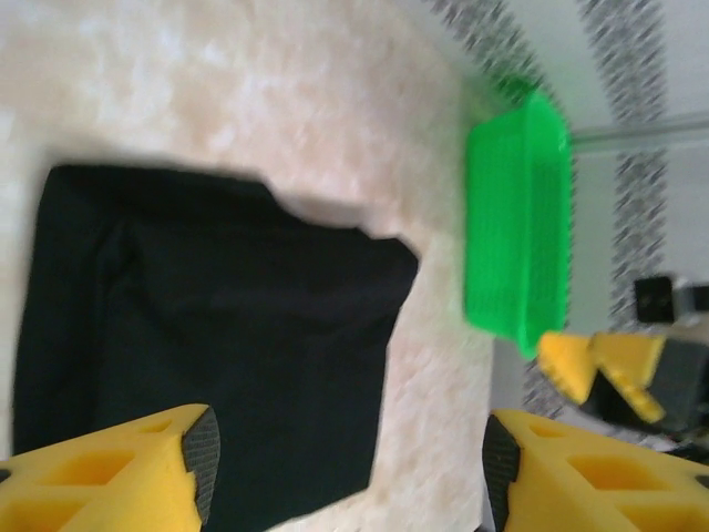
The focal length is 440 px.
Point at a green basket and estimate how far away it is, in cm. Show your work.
Pixel: (517, 254)
Opposite edges: (516, 342), (520, 107)
Span in pixels = √((520 - 516)² + (342 - 107)²) = 235 px
Actual span ≈ 31.1 cm
Depth = focal length · actual span / span in pixels = 440 · 31.1 / 235 = 58.2 cm
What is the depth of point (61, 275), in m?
0.22
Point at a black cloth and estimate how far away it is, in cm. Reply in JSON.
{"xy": [178, 290], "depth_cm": 23.9}
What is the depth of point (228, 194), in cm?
30.4
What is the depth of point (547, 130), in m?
0.70
